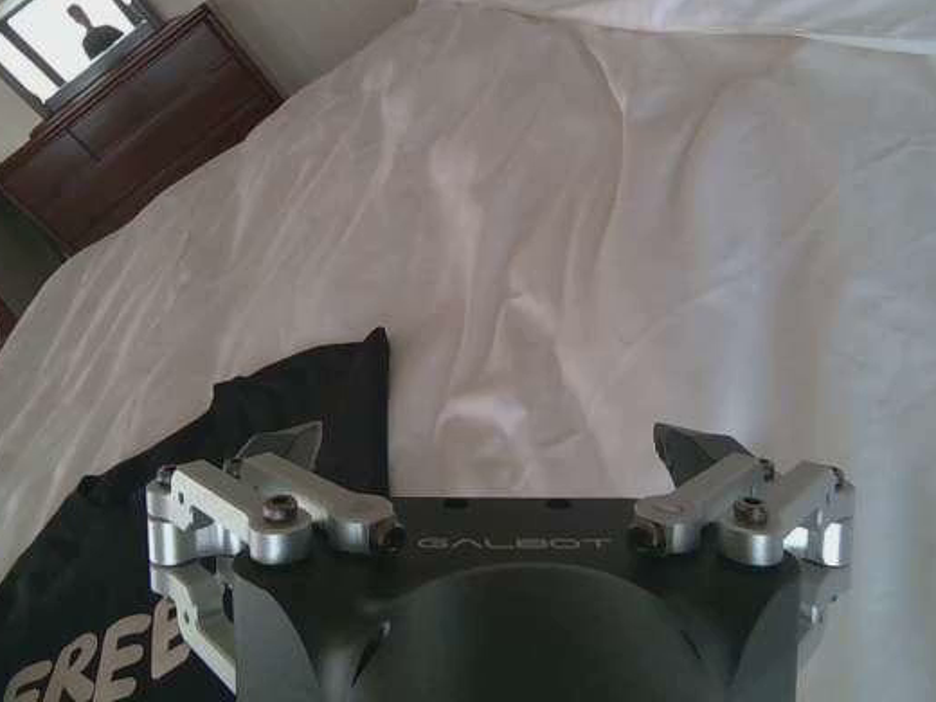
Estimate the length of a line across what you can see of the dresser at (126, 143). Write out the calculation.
Real size ≈ 110.6 cm
Opposite edges: (33, 218), (241, 52)
Size in the image = √((241 − 33)² + (218 − 52)²) = 266 px
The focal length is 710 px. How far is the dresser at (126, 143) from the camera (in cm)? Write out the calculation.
Distance = focal length × real size / size in the image = 710 × 110.6 / 266 = 295.2 cm
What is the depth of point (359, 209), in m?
0.802
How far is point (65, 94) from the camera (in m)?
3.148
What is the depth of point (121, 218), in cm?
298.7
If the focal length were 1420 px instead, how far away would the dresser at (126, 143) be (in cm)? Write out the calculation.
Distance = focal length × real size / size in the image = 1420 × 110.6 / 266 = 590.4 cm
